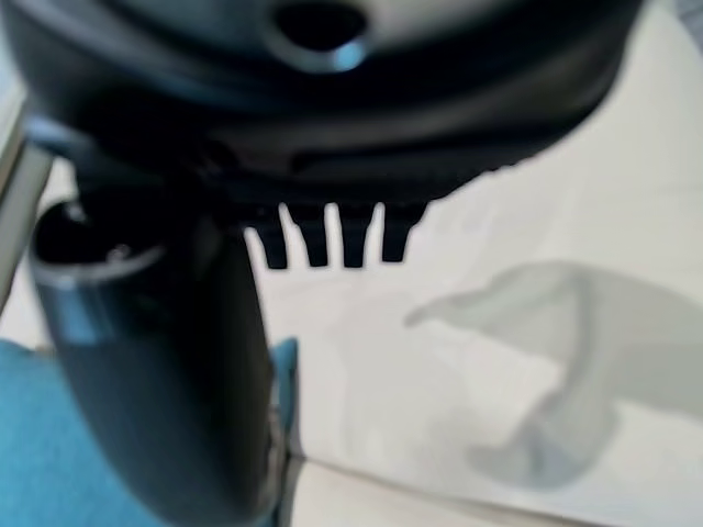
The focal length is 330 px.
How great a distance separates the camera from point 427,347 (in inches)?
11.23

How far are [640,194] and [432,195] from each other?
203mm

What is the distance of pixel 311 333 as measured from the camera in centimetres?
39.7

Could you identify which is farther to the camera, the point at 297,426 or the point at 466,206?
the point at 297,426

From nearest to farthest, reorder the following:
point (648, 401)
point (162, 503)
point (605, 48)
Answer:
point (605, 48), point (162, 503), point (648, 401)

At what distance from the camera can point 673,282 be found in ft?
0.60

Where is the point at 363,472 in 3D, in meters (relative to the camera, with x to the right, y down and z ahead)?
(0.012, 0.188, 0.315)

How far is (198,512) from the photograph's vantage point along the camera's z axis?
0.225ft

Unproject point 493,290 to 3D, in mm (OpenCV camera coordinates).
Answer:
(109, 12, 252)

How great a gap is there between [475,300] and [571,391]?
0.09 metres

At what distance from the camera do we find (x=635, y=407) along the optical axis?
187mm

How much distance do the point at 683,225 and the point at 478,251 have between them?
118 millimetres

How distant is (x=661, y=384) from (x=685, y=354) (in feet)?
0.07

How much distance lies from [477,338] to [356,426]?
155 millimetres

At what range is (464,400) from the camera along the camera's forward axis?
0.832 ft

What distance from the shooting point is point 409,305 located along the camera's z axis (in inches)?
12.12

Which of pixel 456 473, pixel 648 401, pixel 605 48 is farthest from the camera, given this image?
pixel 456 473

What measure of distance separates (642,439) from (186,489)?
232 millimetres

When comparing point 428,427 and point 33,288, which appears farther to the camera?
point 428,427

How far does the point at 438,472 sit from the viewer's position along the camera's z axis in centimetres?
26.0

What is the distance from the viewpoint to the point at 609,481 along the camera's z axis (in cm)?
18.9

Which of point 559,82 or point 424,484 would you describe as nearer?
point 559,82

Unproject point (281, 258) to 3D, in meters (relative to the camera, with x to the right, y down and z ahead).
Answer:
(-0.026, -0.006, 0.126)
